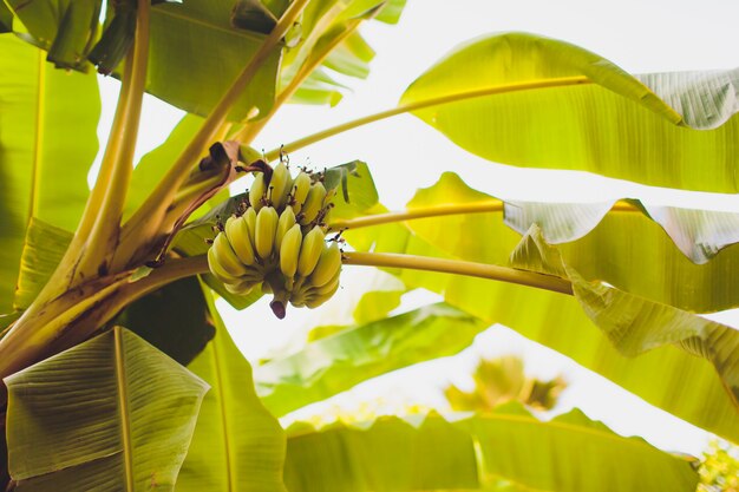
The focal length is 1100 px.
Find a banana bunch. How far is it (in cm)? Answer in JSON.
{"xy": [280, 242], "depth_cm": 262.7}
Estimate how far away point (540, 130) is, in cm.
348.1
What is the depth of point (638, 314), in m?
2.64
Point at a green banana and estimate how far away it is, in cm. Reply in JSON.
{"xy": [290, 251], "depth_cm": 257.0}
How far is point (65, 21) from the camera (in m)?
3.06
